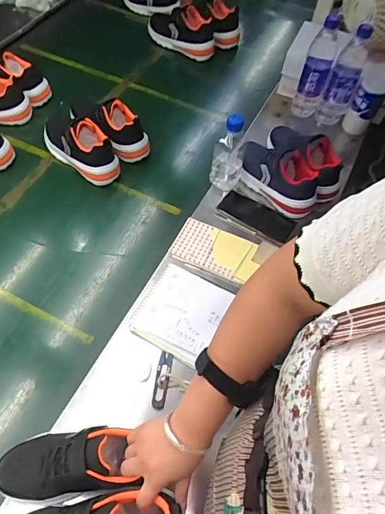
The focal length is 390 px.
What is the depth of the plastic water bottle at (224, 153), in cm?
83.2
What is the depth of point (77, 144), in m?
0.867
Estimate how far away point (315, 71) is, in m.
0.938
